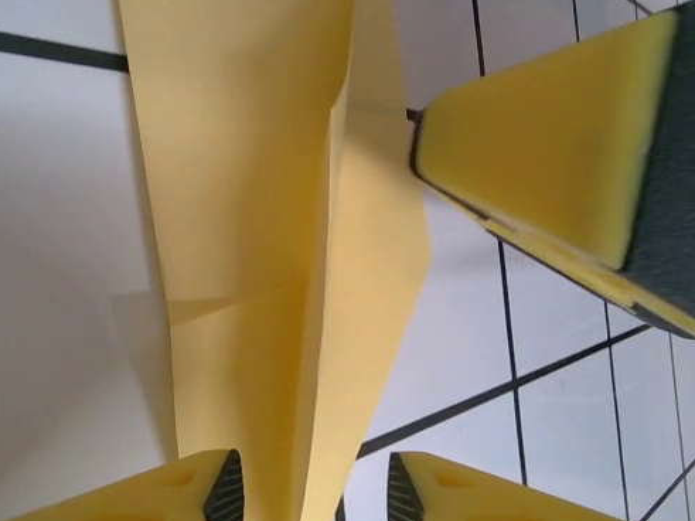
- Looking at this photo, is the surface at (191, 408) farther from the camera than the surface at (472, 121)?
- yes
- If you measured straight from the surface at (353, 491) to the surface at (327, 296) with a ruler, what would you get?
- Around 0.055 meters.
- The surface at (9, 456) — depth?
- Approximately 0.094 meters.
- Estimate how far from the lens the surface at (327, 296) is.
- About 0.154 meters.
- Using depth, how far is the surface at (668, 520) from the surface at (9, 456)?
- Somewhere around 0.371 meters.
